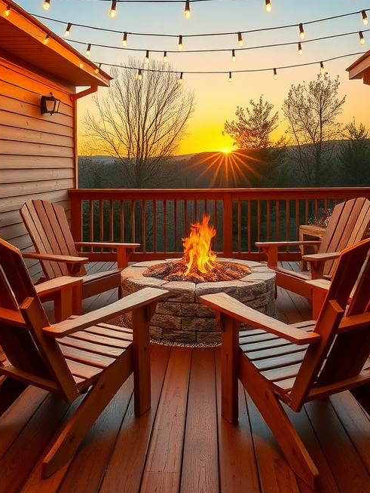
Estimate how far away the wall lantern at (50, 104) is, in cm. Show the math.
Endpoints: (51, 93), (51, 116)
Actual size ≈ 27.1 cm
Size in the image = 116 − 93 = 23 px
Focal length ≈ 450 px
Distance = focal length × actual size ÷ size in the image = 450 × 27.1 ÷ 23 = 530.2 cm
